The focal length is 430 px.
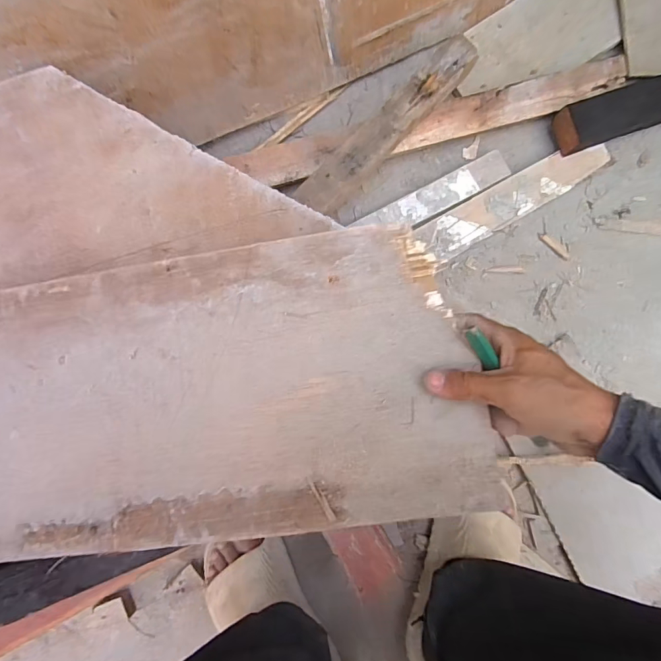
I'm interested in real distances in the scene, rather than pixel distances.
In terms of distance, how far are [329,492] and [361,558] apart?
18.1 cm

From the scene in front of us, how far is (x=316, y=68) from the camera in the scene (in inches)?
26.49

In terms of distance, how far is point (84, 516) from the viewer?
14.75 inches

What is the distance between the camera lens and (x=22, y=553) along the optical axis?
1.237 feet

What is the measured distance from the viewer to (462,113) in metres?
0.682

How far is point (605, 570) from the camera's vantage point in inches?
25.41

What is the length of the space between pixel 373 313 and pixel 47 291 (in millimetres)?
309

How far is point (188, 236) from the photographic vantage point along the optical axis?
19.88 inches

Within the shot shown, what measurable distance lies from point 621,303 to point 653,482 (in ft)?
1.715

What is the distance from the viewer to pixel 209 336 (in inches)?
15.01

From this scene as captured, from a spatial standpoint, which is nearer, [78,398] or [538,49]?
[78,398]

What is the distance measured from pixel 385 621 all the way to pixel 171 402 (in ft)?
1.653

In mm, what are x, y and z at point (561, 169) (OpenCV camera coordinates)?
(389, -271, 719)

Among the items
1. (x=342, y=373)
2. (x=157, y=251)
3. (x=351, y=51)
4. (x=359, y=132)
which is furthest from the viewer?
(x=351, y=51)

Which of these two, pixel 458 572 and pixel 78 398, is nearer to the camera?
pixel 78 398

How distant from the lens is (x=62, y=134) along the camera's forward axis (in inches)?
20.22

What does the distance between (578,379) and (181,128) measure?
0.640m

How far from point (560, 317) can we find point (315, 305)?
20.19 inches

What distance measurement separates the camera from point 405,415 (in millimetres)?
351

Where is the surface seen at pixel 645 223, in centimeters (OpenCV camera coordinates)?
(54.3, -18.4, 73.5)

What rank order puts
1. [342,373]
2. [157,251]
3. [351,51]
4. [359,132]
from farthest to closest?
[351,51] > [359,132] > [157,251] > [342,373]

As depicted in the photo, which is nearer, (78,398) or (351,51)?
(78,398)

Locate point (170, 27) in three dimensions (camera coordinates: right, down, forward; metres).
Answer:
(-0.207, -0.392, 0.550)
